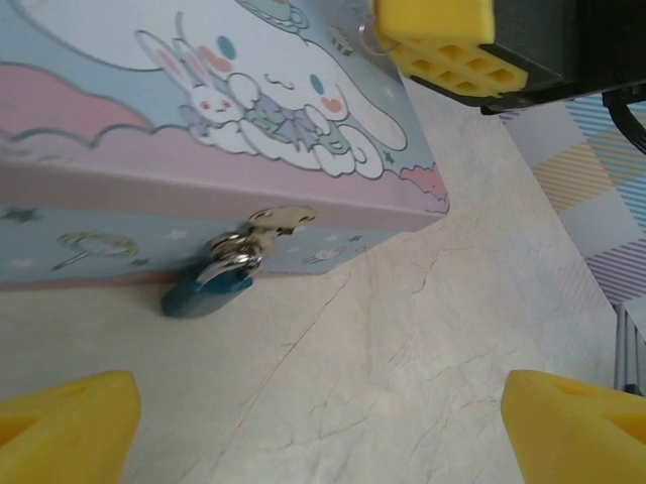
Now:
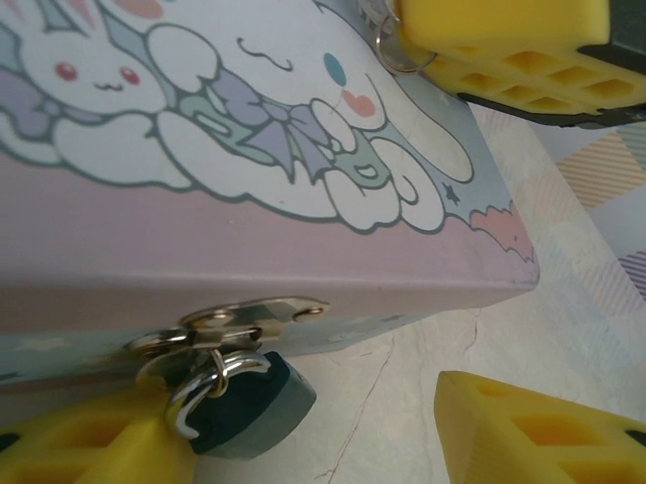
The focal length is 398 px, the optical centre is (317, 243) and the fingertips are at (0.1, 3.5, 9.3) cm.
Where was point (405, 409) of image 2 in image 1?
[354, 321]
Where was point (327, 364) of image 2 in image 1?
[298, 279]
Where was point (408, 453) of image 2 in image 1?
[353, 349]
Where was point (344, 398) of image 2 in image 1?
[307, 302]
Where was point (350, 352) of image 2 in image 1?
[315, 274]
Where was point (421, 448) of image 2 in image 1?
[364, 349]
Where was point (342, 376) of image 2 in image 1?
[307, 288]
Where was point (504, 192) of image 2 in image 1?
[429, 156]
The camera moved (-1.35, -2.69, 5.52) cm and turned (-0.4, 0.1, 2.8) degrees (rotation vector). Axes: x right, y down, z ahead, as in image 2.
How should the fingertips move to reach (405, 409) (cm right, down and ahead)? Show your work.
Same point in image 1: (354, 321)
Lens distortion: small
Without the rotation = (354, 321) rotated by (0.4, -0.1, -2.8) degrees = (357, 316)
Shift in y = 316 - 409 = -93 px
Pixels from centre = 316 - 243 = 73 px
Depth = (focal length * move down - pixels from centre * move ahead) / shift = (398 * (-2.69) - 73 * 5.52) / (-93) = (-1070.62 - 402.96) / (-93) = -1473.58 / (-93) = 15.8 cm
Right of the camera = (x - centre x) * depth / focal length = (405 - 317) * 15.8 / 398 = 3.5 cm
Down from the camera = (y - centre y) * depth / focal length = (409 - 243) * 15.8 / 398 = 6.6 cm
Offset = (right, down, depth) - fingertips = (3.5, 6.6, 15.8) - (0.1, 3.5, 9.3) = (3.4, 3.1, 6.5) cm
Between the fingers? no
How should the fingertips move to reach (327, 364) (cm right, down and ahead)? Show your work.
Same point in image 1: (298, 279)
Lens distortion: small
Without the rotation = (298, 279) rotated by (0.4, -0.1, -2.8) degrees = (299, 277)
Shift in y = 277 - 364 = -87 px
Pixels from centre = 277 - 243 = 34 px
Depth = (focal length * move down - pixels from centre * move ahead) / shift = (398 * (-2.69) - 34 * 5.52) / (-87) = (-1070.62 - 187.68) / (-87) = -1258.3 / (-87) = 14.5 cm
Right of the camera = (x - centre x) * depth / focal length = (327 - 317) * 14.5 / 398 = 0.4 cm
Down from the camera = (y - centre y) * depth / focal length = (364 - 243) * 14.5 / 398 = 4.4 cm
Offset = (right, down, depth) - fingertips = (0.4, 4.4, 14.5) - (0.1, 3.5, 9.3) = (0.3, 0.9, 5.2) cm
Between the fingers? no
